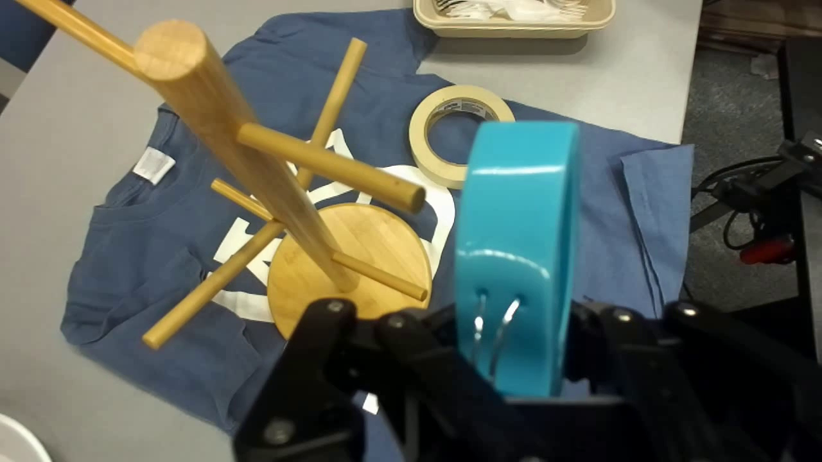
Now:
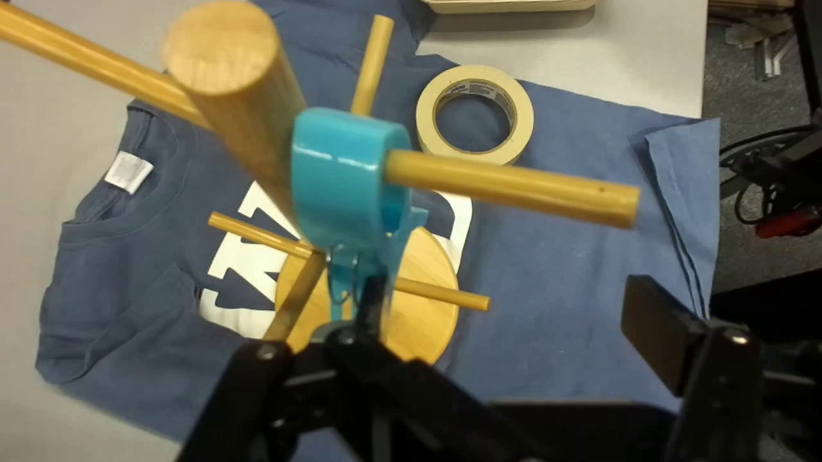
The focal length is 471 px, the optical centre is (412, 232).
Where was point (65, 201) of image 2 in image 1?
[98, 187]
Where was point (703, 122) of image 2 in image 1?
[677, 148]
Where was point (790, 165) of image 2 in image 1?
[766, 193]
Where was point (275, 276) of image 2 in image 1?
[268, 264]
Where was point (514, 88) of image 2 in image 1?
[500, 108]
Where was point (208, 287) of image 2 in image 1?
[212, 270]
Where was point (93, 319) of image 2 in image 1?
[112, 292]
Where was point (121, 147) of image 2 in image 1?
[149, 144]
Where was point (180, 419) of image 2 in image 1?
[178, 384]
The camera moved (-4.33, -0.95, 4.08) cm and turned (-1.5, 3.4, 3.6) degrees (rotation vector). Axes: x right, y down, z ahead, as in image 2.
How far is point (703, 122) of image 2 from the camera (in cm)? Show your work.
Same point in image 1: (677, 148)
Lens distortion: small
With the camera's turn undone = (677, 148) rotated by (1.5, -3.4, -3.6) degrees = (637, 123)
Shift in x = 637 - 703 = -66 px
Pixels from centre = 637 - 412 = 225 px
Depth = (focal length * move right - pixels from centre * move ahead) / shift = (471 * (-4.33) - 225 * 4.08) / (-66) = (-2039.43 - 918) / (-66) = -2957.43 / (-66) = 44.8 cm
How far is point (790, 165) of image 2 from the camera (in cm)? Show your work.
Same point in image 1: (766, 193)
Lens distortion: small
With the camera's turn undone = (766, 193) rotated by (1.5, -3.4, -3.6) degrees = (722, 162)
Shift in x = 722 - 790 = -68 px
Pixels from centre = 722 - 412 = 310 px
Depth = (focal length * move right - pixels from centre * move ahead) / shift = (471 * (-4.33) - 310 * 4.08) / (-68) = (-2039.43 - 1264.8) / (-68) = -3304.23 / (-68) = 48.6 cm
